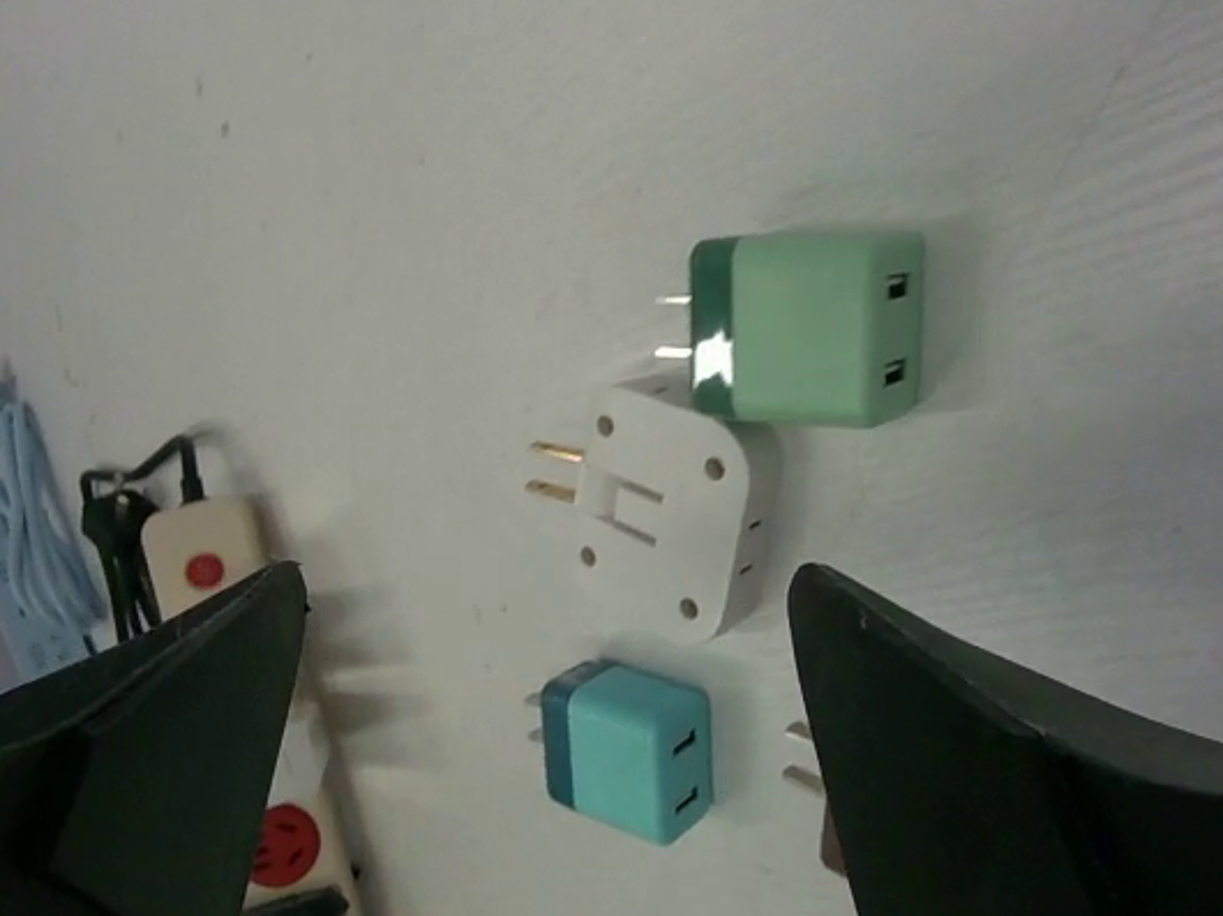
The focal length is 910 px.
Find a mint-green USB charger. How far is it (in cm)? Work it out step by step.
Position in the image: (804, 321)
Opposite edges: (691, 329), (919, 329)
Size in the image = 919 − 691 = 228 px
True size ≈ 4.9 cm
Depth = focal length × true size / size in the image = 910 × 4.9 / 228 = 19.6 cm
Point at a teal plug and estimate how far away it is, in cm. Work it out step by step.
Position in the image: (624, 732)
Opposite edges: (545, 752), (709, 752)
Size in the image = 709 − 545 = 164 px
True size ≈ 4.9 cm
Depth = focal length × true size / size in the image = 910 × 4.9 / 164 = 27.2 cm
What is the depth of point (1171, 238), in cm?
16.3
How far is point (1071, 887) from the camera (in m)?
0.07
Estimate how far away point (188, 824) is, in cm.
10.3
